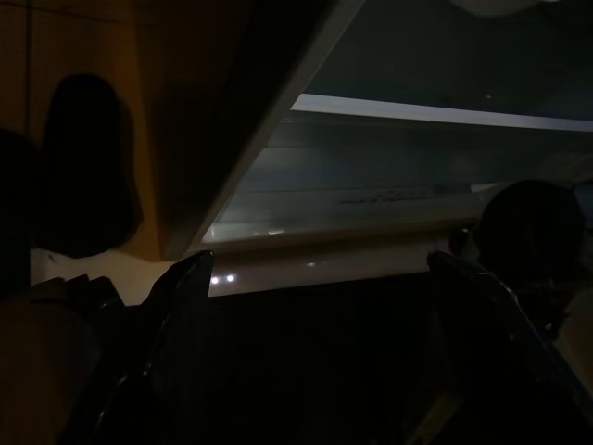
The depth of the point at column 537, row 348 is 2.6 in.
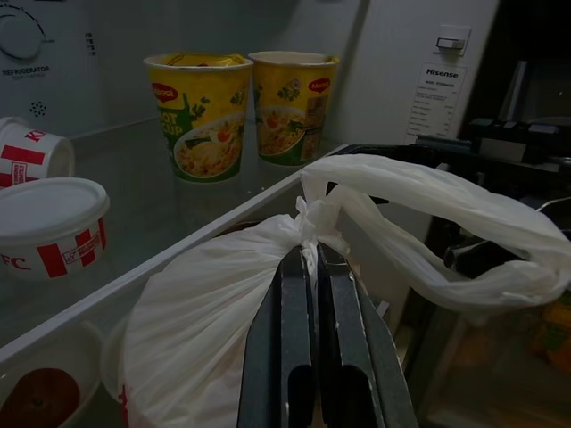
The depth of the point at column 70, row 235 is 8.6 in.
